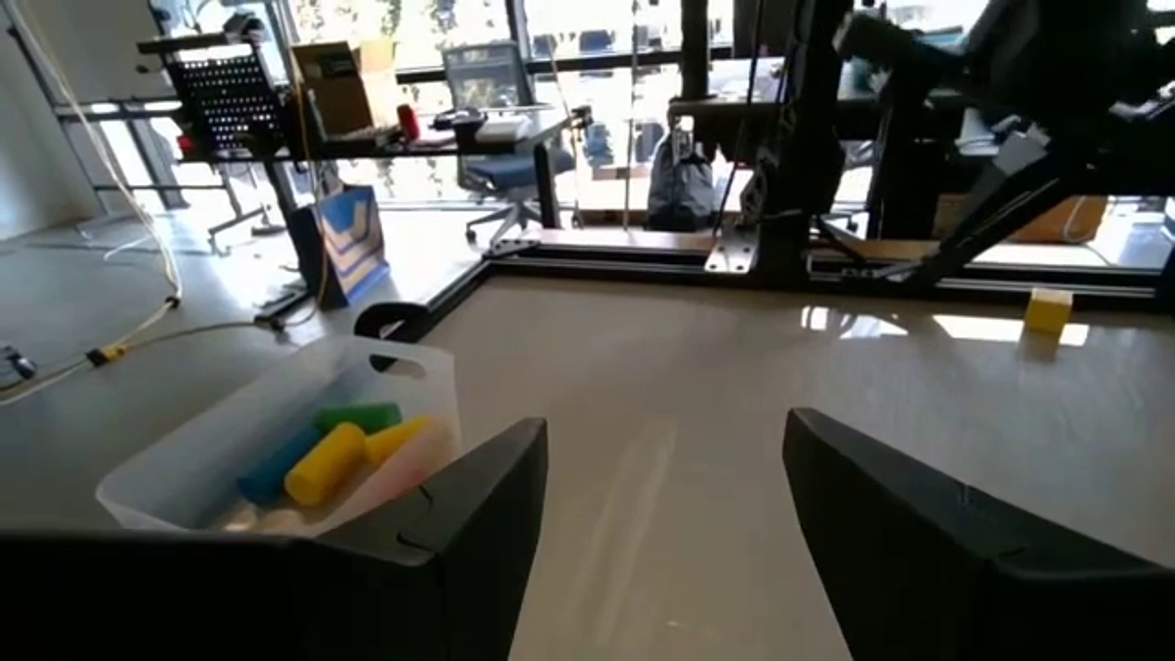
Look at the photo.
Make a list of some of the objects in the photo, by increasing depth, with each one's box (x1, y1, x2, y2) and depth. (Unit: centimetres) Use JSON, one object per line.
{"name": "clear plastic bin", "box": [95, 336, 463, 536], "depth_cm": 39.3}
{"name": "blue cylinder", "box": [237, 426, 325, 507], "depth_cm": 41.5}
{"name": "yellow cylinder", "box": [285, 422, 365, 507], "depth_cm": 42.2}
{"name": "yellow cylinder", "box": [365, 417, 431, 466], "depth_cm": 43.3}
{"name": "yellow cube", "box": [1024, 288, 1072, 336], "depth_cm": 53.2}
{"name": "cardboard box", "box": [294, 37, 400, 136], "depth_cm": 224.1}
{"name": "gray backpack", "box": [646, 132, 714, 233], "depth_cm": 308.7}
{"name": "office chair", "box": [442, 42, 575, 244], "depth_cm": 333.7}

